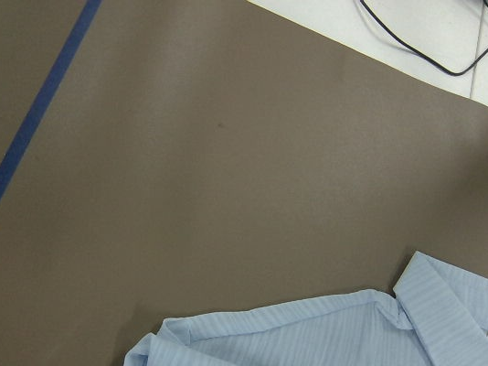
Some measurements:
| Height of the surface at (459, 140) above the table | 0.0cm |
